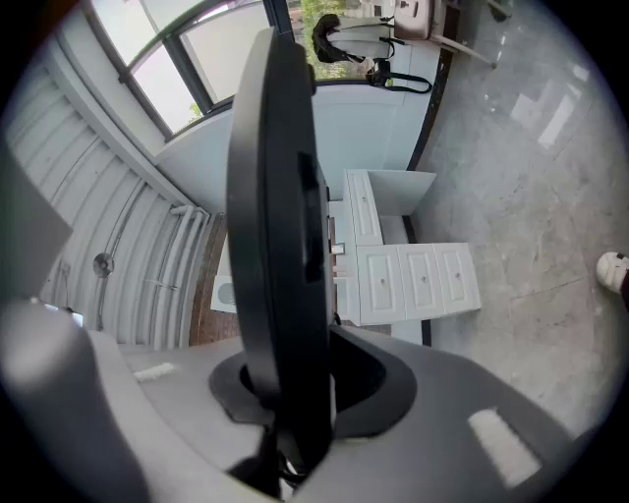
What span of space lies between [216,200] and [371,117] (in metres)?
1.867

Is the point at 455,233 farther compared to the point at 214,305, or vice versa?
the point at 214,305

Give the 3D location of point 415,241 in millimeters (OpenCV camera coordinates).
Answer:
(1013, -110, 1372)

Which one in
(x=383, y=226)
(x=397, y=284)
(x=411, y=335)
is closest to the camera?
(x=397, y=284)

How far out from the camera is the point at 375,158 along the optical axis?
1.198 meters

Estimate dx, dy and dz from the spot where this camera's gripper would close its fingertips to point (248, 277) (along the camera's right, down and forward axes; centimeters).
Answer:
(-1.5, -4.5, -6.2)

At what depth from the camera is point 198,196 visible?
1.519 metres

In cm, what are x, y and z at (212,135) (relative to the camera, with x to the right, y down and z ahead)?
(-87.8, -98.9, 91.5)

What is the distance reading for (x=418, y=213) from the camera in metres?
1.312

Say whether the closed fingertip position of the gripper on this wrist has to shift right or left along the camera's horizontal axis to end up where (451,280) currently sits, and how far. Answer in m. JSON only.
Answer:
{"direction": "right", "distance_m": 0.725}

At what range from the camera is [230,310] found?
1050mm

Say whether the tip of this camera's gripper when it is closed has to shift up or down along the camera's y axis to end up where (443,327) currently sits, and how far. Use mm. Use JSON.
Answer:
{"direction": "down", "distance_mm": 543}

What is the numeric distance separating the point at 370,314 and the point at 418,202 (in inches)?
49.53

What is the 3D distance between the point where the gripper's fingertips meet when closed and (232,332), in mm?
1623

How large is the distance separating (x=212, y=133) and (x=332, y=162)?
3.579 ft

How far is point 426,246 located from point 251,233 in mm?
910

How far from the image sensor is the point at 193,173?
1.210 meters

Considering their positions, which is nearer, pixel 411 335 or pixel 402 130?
pixel 402 130

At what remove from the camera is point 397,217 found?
1.488 metres

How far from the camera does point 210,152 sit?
1.059 m

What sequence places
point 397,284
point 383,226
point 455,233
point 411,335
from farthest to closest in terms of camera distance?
1. point 383,226
2. point 411,335
3. point 455,233
4. point 397,284

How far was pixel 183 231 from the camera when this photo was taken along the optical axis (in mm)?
1281

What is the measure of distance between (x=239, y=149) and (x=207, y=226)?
226.8 cm

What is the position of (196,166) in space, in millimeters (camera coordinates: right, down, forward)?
(-1227, -870, 1150)

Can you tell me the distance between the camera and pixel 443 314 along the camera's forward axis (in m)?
0.581

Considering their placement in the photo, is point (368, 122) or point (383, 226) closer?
point (368, 122)

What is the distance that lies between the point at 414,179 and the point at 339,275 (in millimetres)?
999
